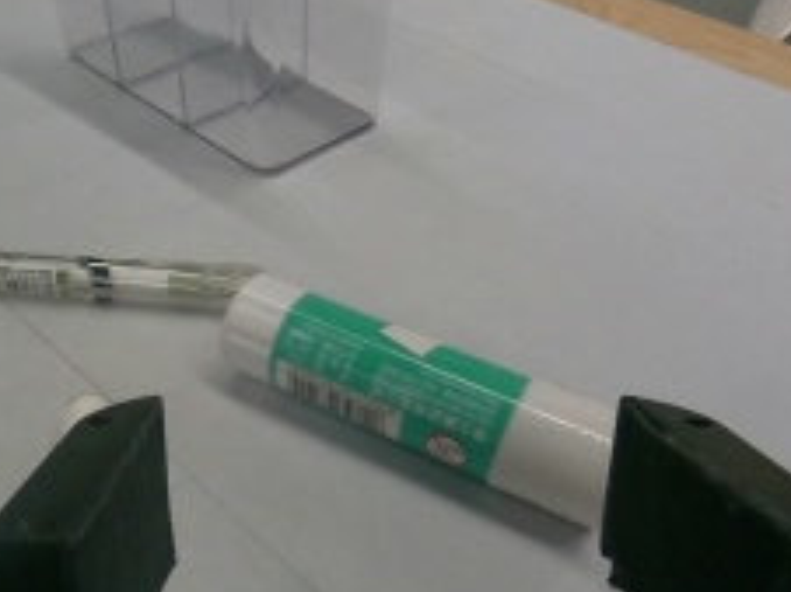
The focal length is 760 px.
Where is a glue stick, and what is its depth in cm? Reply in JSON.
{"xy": [495, 422], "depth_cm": 16.2}
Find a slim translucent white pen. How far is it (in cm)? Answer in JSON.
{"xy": [92, 278], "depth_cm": 20.8}
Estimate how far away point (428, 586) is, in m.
0.160
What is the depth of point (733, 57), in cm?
37.4
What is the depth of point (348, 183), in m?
0.256
